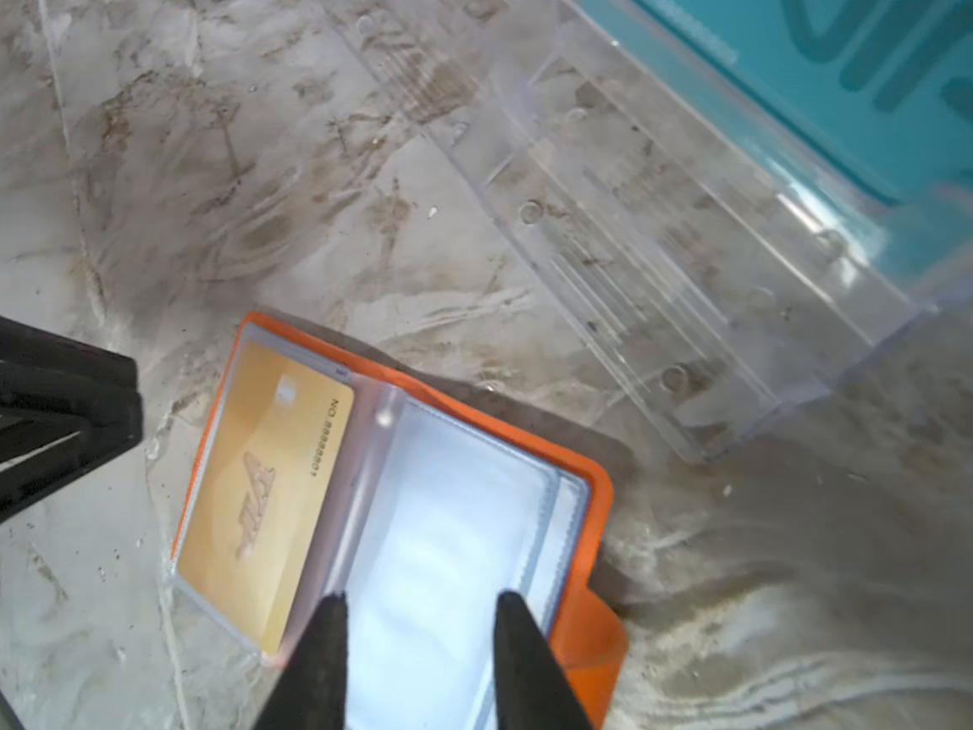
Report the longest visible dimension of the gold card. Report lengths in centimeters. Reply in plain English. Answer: Measured along its longest side, the gold card is about 8.5 cm.
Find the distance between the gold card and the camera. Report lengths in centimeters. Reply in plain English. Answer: The range from the camera to the gold card is 19.6 cm.
